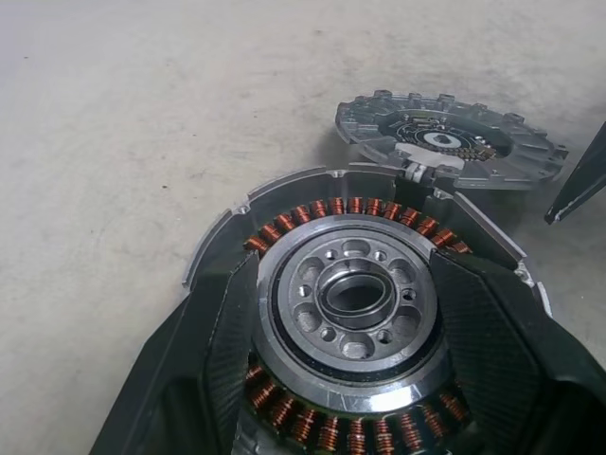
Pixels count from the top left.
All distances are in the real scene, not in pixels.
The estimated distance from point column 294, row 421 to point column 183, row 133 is 15cm.
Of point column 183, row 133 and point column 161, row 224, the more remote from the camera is point column 183, row 133.
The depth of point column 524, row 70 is 21cm.
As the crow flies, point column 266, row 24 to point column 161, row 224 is 18cm.
